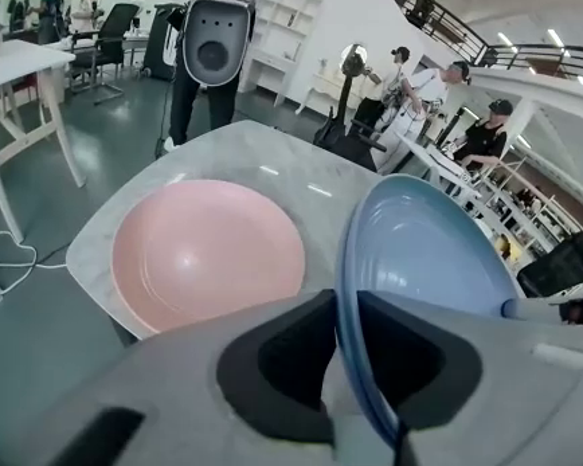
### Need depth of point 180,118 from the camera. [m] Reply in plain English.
It's 1.21 m away.

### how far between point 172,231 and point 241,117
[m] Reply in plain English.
Approximately 2.46 m.

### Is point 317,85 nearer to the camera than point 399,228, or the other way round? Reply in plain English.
The closer one is point 399,228.

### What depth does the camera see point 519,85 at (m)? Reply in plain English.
Maybe 1.46 m.

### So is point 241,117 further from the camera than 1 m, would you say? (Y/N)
Y.

